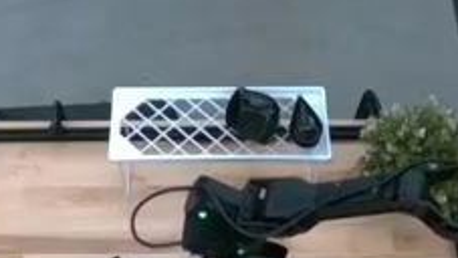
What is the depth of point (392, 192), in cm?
73.8
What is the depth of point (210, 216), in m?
0.898
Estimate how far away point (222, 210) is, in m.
0.890
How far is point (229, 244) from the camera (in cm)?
95.7
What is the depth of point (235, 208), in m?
0.892
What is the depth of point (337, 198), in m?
0.789
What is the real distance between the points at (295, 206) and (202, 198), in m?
0.132
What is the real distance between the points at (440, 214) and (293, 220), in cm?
18.9
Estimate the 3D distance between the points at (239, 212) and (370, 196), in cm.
19.3
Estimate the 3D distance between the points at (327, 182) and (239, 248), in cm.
19.5
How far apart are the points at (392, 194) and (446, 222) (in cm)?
6.7
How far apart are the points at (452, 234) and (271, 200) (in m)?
0.231
